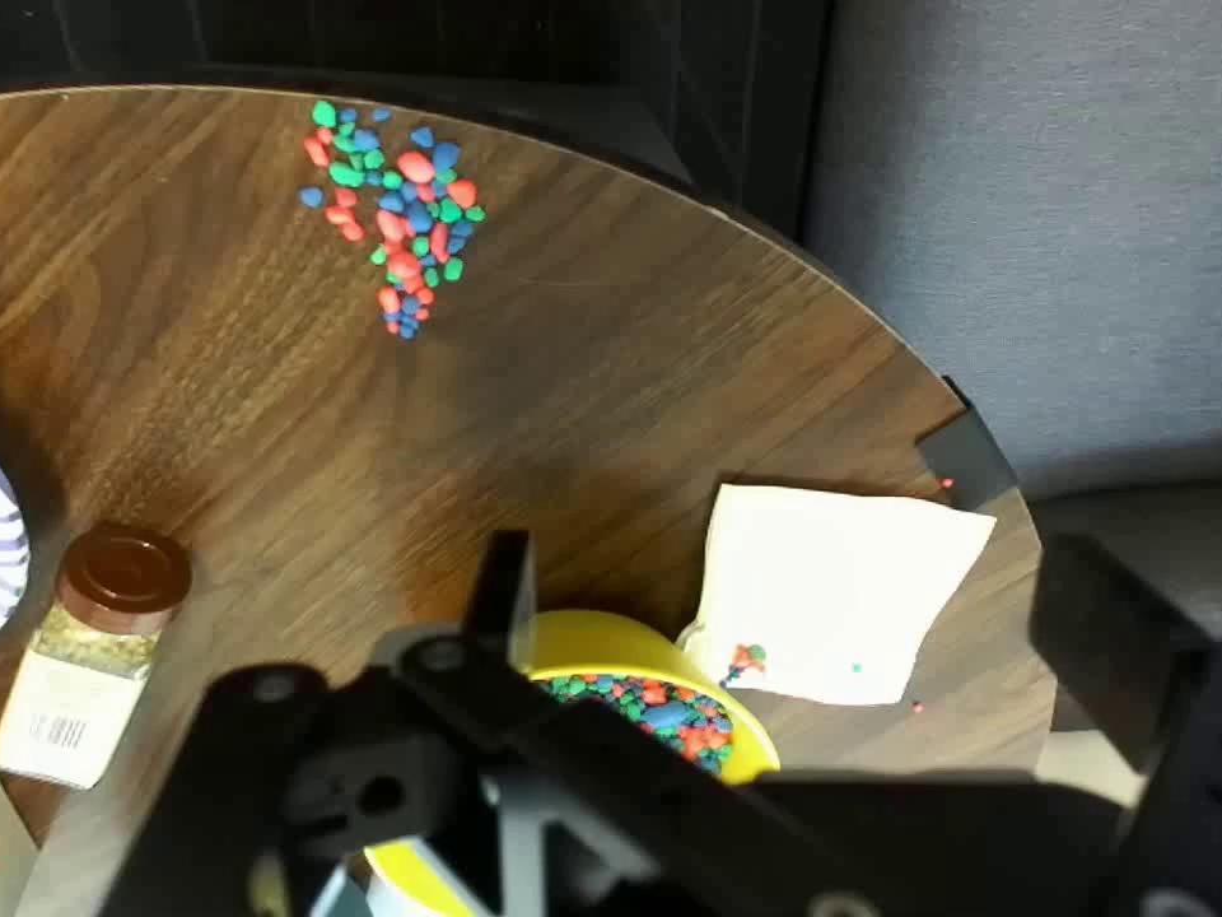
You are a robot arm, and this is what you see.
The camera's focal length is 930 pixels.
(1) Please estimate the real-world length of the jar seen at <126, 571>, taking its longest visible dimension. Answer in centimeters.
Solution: 11
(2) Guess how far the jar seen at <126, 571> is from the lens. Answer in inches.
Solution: 13
